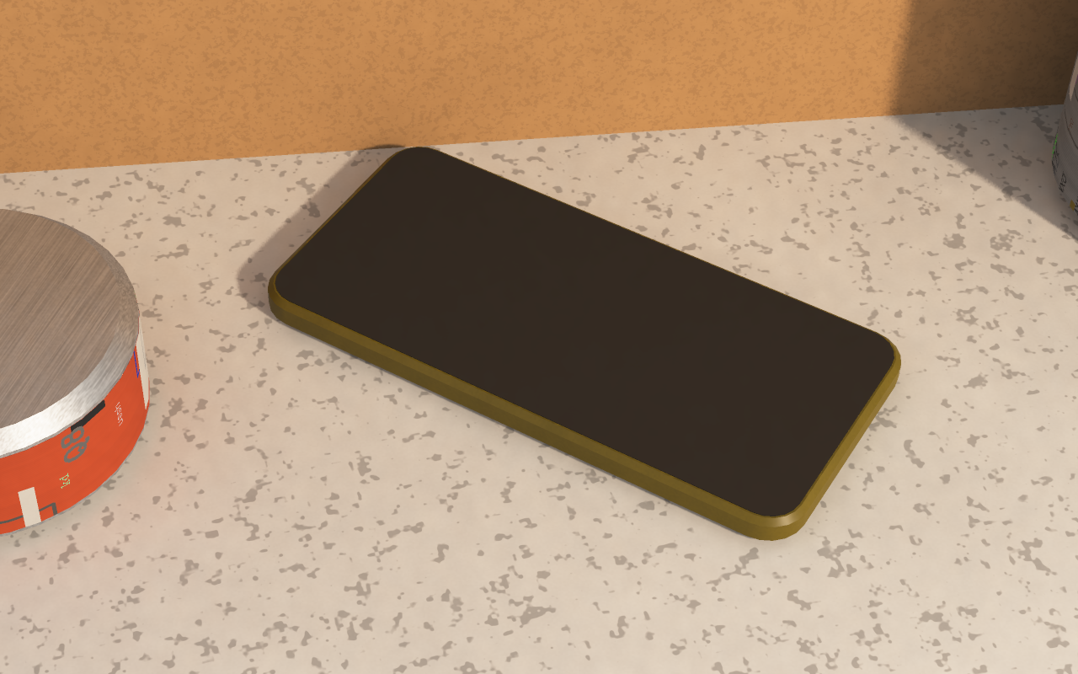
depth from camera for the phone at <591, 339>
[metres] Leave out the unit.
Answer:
0.541
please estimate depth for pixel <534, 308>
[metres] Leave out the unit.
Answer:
0.548
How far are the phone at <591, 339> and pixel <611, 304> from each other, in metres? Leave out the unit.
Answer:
0.014
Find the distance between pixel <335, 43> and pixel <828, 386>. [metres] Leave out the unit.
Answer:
0.161
